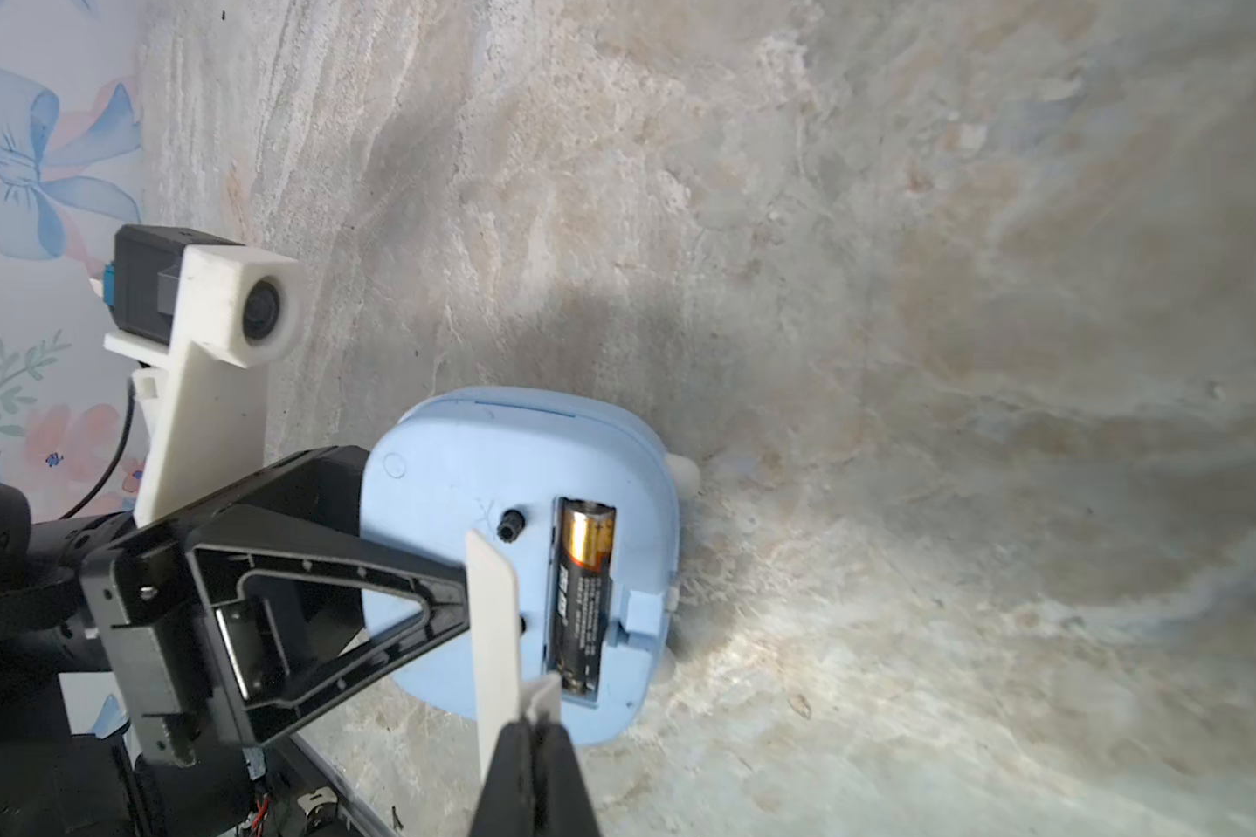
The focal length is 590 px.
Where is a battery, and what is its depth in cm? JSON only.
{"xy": [586, 519], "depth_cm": 14.9}
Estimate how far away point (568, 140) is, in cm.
20.9
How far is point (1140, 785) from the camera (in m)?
0.121
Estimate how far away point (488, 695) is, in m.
0.103
